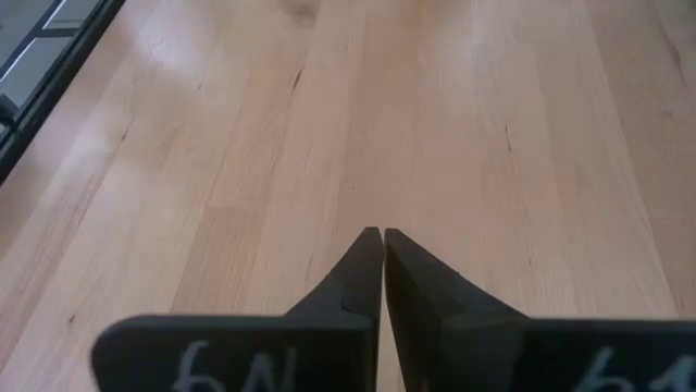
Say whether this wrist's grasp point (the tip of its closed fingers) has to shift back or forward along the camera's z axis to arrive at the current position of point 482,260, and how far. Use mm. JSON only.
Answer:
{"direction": "forward", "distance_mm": 97}

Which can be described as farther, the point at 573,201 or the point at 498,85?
the point at 498,85

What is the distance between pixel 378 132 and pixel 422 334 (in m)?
0.205

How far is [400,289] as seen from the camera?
88mm

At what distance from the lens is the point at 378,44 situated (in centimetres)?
31.0

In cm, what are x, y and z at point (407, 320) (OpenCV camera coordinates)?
(1.4, 3.0, 8.4)

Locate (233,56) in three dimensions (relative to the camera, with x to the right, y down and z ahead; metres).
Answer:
(-0.107, -0.130, 0.329)

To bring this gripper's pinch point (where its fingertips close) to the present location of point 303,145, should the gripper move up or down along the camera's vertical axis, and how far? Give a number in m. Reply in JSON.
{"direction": "up", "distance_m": 0.056}

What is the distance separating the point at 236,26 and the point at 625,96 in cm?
33.9

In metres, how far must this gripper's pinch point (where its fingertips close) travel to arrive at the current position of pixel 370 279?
0.036

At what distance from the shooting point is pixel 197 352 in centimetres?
3.5

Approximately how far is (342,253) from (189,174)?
0.134 meters

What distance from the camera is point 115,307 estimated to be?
0.725 feet

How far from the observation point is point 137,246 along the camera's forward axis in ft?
0.790

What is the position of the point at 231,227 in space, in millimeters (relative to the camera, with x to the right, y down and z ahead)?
(-79, 21, 239)

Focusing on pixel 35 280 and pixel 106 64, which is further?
pixel 106 64

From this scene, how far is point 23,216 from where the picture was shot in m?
0.267

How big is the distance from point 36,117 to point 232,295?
0.274 metres

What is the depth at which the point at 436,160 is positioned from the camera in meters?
0.243

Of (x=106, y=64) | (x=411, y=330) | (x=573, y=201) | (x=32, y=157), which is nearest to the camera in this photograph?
(x=411, y=330)

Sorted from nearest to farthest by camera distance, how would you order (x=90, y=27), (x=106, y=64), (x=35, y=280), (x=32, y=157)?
(x=35, y=280) → (x=32, y=157) → (x=106, y=64) → (x=90, y=27)

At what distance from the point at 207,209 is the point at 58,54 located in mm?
277

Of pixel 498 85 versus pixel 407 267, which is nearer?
pixel 407 267

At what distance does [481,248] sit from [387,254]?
0.129m

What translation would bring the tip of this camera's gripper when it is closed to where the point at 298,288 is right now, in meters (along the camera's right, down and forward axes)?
(-0.040, 0.037, 0.103)

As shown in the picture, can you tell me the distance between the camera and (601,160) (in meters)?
0.227

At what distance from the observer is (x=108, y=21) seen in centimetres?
39.2
